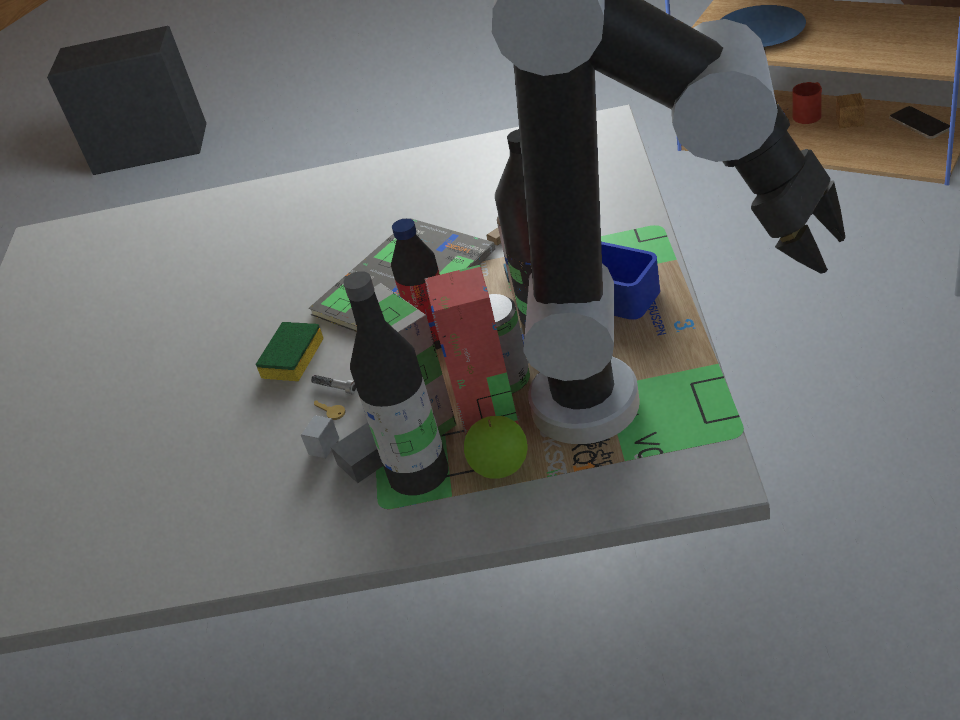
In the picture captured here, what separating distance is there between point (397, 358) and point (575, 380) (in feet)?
0.75

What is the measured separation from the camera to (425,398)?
52.70 inches

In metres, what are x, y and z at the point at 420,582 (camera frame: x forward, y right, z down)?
(2.119, -0.108, 0.405)

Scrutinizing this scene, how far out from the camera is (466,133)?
329.2 centimetres

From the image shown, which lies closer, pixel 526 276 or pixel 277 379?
pixel 526 276

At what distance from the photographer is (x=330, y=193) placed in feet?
6.43

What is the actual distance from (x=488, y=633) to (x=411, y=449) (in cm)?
75.6

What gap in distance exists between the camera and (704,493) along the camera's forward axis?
1324mm

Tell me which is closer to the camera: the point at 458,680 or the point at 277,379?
the point at 277,379

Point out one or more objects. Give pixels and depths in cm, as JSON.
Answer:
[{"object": "sponge", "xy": [289, 351], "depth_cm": 161.3}, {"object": "bolt", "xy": [335, 383], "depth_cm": 156.6}]

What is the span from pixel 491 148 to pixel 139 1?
119.76 inches

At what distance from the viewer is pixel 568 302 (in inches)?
51.29

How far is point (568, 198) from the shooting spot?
121.0cm

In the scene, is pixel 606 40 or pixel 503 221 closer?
pixel 606 40

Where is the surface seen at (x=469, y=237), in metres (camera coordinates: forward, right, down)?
(1.764, -0.016, -0.185)

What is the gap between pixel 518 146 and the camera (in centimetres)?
137.1

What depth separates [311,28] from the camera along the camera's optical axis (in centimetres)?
402.1

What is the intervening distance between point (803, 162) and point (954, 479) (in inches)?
42.22
